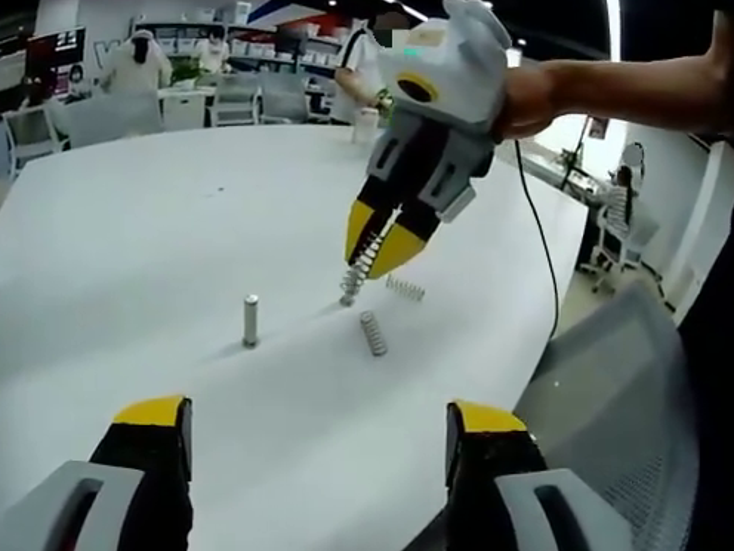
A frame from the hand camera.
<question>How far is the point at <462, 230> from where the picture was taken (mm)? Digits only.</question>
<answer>631</answer>
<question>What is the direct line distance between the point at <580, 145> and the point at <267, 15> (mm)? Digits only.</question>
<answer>5638</answer>
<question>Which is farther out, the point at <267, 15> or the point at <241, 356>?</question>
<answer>point at <267, 15></answer>
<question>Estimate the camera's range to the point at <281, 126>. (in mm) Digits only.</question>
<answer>1161</answer>
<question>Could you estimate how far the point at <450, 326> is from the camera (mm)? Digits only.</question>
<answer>372</answer>
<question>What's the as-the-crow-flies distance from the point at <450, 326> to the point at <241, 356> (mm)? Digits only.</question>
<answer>242</answer>
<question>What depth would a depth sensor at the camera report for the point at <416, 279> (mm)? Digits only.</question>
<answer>438</answer>
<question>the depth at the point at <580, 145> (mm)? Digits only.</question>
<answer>2173</answer>
